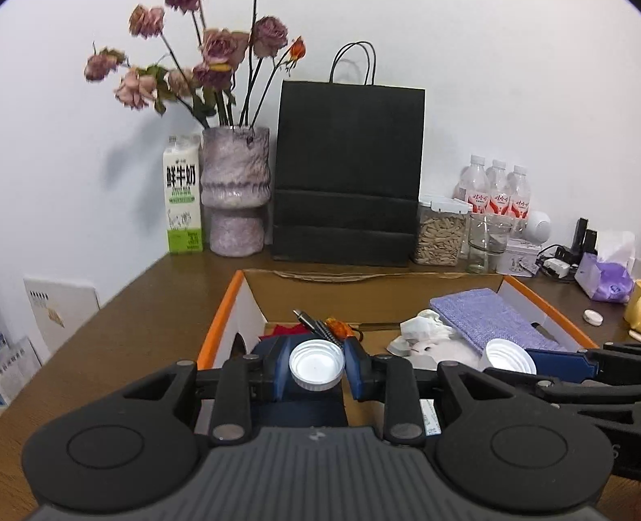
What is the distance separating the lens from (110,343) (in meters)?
0.28

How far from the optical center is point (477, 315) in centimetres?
25.1

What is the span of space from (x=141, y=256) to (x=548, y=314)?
83.1cm

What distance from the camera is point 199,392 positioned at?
88mm

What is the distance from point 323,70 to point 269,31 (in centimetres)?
20.2

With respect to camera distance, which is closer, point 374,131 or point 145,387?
point 145,387

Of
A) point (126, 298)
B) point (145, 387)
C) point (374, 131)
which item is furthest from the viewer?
point (374, 131)

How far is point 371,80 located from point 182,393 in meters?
0.64

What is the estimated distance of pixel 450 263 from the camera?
0.57 metres

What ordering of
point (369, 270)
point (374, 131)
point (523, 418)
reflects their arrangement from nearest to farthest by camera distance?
point (523, 418) < point (374, 131) < point (369, 270)

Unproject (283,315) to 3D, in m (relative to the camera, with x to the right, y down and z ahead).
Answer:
(-0.042, 0.062, 0.339)

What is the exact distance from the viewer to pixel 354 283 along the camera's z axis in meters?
0.33

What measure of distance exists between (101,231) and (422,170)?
82.5cm

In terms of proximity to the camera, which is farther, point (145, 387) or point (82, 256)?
point (82, 256)

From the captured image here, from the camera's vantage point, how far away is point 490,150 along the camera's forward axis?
0.58 metres

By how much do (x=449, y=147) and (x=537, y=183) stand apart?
269 mm

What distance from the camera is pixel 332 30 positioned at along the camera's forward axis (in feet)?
1.66

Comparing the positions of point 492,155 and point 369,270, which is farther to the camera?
point 492,155

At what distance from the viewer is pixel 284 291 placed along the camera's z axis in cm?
32.9

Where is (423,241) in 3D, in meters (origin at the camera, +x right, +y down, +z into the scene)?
(0.195, -0.036, 0.551)

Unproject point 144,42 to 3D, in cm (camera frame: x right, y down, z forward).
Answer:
(-42.3, -53.2, 49.6)

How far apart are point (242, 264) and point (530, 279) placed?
1.909ft

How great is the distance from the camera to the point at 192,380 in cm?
8.4
